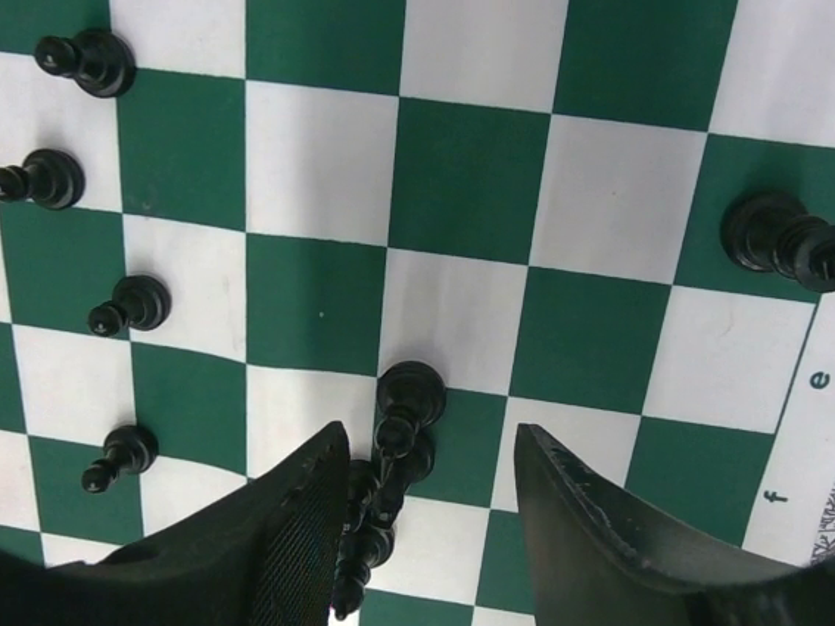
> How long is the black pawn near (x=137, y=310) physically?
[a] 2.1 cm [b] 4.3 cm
[a]
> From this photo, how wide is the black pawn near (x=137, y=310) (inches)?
0.6 in
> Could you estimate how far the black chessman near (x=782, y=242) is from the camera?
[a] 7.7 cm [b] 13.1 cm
[b]
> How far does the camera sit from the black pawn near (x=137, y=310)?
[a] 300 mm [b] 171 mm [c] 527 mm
[b]
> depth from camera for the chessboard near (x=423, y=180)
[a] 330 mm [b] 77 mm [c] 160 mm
[c]
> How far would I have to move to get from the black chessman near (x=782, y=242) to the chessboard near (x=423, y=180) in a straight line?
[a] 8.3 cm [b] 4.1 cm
[a]
